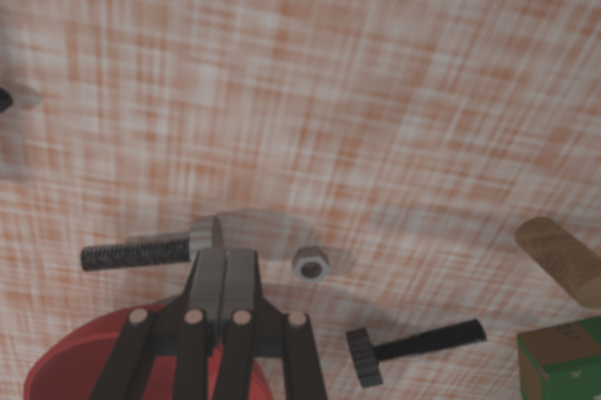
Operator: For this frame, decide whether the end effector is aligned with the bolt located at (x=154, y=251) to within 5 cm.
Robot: Yes
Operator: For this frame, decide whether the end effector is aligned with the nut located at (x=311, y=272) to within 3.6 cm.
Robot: No
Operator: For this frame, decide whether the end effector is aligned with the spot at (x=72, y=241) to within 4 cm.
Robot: No
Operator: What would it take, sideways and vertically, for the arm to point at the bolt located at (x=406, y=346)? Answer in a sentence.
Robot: The gripper is lined up with the bolt located at (x=406, y=346) once it moves 8.8 cm right and 7.7 cm down.
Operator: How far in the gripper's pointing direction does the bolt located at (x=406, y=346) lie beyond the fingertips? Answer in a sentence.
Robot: The remaining forward travel before the fingers are even with the bolt located at (x=406, y=346) is 2.2 cm.
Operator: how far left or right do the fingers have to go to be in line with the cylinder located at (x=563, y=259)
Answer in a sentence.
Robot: The lateral move that lines the hand up with the cylinder located at (x=563, y=259) is 13.5 cm right.
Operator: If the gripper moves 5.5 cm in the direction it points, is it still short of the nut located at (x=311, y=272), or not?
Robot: No
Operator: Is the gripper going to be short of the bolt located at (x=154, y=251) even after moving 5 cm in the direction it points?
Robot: No
